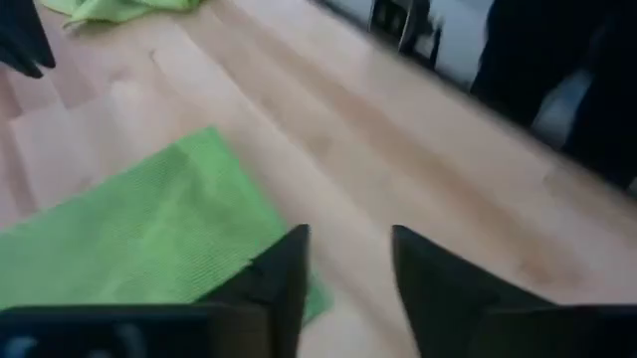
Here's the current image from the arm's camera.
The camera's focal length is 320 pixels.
> The lime green towel at (151, 238) is the target. How far do I shift sideways and vertically to align? Reply in plain English.
The alignment correction needed for the lime green towel at (151, 238) in the tool frame is 121 mm left and 50 mm down.
> Along the gripper's pointing direction, would the lime green towel at (151, 238) lie beyond a 140 mm advance? Write 1 for yes and 0 for no.
0
